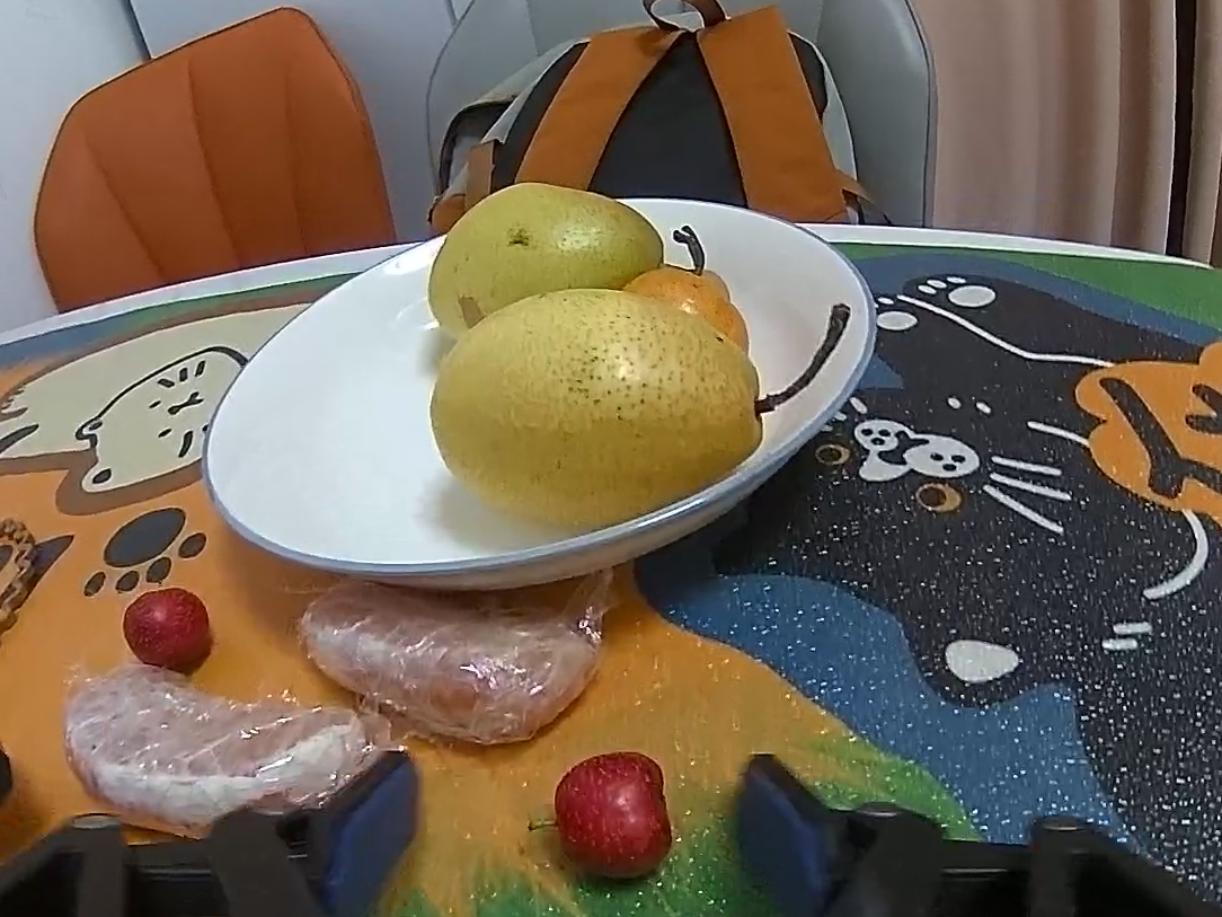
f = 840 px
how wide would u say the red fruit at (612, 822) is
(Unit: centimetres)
2.0cm
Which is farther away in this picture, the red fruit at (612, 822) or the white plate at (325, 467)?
the white plate
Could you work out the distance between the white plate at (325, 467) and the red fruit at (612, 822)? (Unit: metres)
0.161m
